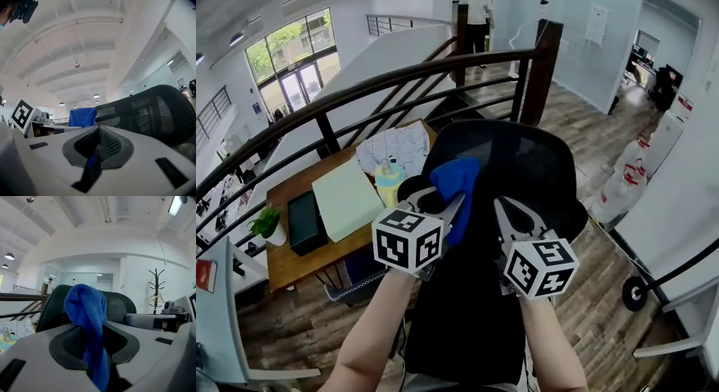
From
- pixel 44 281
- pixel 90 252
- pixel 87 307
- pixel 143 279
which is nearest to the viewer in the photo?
pixel 87 307

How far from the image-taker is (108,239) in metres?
1.392

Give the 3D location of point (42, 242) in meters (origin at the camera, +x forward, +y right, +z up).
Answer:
(2.106, -2.885, 2.727)

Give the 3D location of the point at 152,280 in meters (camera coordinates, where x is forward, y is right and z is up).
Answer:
(1.195, 1.196, 0.290)

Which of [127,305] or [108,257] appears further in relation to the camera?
[108,257]

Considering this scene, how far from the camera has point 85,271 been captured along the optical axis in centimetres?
358.9

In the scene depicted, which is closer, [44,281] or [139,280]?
[139,280]

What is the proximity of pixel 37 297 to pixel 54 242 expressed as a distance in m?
2.724

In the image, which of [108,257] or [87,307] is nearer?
[87,307]

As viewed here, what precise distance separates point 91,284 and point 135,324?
3.488 metres

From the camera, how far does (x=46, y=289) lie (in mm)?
1959

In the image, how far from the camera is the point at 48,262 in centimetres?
202.0

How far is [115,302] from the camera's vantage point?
27.6cm

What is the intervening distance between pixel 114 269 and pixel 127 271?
2126mm

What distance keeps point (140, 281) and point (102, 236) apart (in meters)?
1.556

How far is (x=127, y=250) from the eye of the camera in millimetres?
1281

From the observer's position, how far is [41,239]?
2.000 m

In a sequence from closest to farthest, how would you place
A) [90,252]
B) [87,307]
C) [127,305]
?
[87,307] < [127,305] < [90,252]

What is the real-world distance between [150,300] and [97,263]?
3.140 m

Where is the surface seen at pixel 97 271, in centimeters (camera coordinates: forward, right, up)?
(345.9, -2.6, 122.1)

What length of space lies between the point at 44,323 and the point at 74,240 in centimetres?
245.8

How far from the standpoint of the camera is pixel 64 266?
3.822 meters

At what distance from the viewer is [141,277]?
4.122 feet
